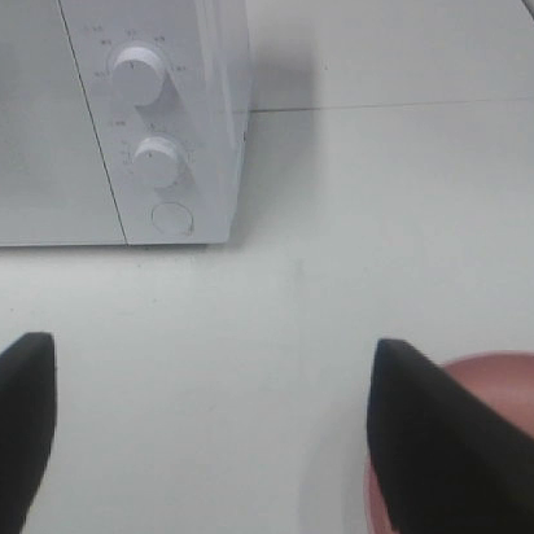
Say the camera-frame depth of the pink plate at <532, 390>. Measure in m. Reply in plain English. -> The depth of the pink plate at <532, 390> is 0.425m.
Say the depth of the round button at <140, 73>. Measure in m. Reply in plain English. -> The depth of the round button at <140, 73> is 0.435m.
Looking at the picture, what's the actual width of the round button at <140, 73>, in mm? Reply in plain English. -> The real width of the round button at <140, 73> is roughly 38mm.
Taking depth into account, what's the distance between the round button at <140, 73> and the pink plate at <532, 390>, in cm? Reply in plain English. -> A straight line from the round button at <140, 73> to the pink plate at <532, 390> would be 33.0cm long.
